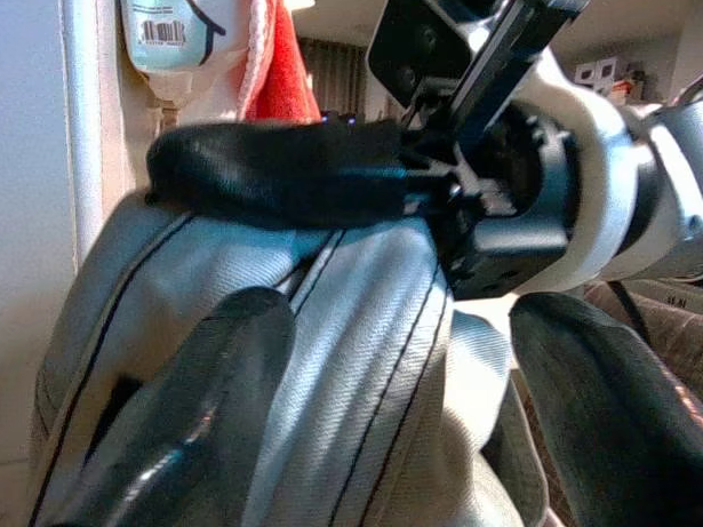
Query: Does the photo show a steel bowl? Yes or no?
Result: No
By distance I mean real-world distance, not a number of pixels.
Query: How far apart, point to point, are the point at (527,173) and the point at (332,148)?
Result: 5.0 cm
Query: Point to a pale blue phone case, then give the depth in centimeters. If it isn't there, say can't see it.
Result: can't see it
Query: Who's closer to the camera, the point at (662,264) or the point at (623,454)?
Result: The point at (623,454)
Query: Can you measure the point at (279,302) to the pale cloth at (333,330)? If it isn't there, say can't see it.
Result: 2.0 cm
